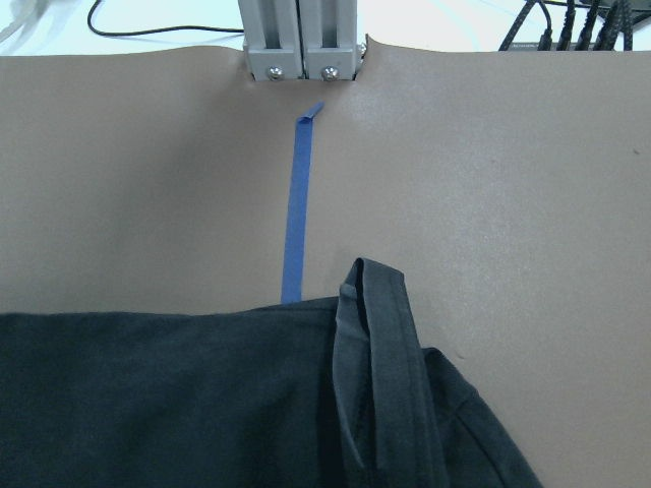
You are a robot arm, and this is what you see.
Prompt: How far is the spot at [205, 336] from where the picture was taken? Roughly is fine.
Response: 21 cm

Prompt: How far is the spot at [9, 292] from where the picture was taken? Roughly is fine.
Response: 24 cm

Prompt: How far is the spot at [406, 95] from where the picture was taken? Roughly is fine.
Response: 28 cm

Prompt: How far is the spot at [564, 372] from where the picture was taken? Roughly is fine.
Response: 21 cm

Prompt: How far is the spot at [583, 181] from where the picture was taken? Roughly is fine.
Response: 25 cm

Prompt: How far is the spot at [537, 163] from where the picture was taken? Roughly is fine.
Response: 26 cm

